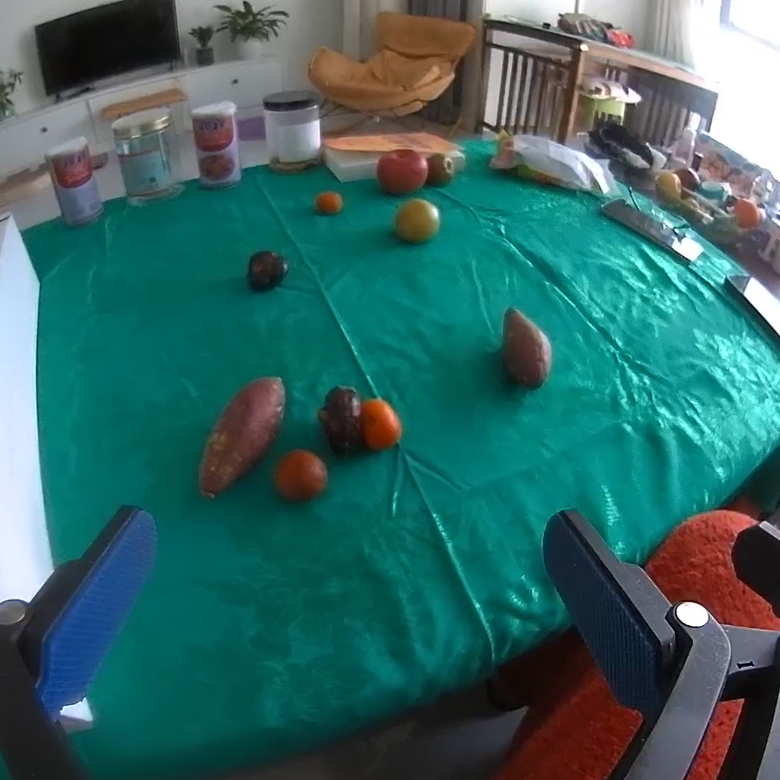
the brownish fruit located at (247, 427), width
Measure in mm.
approx. 37 mm
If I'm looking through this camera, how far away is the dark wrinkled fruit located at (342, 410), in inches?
approx. 11.7 in
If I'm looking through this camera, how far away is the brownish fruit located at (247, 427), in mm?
approx. 291 mm
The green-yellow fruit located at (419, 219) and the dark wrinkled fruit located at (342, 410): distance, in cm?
approx. 28.3 cm
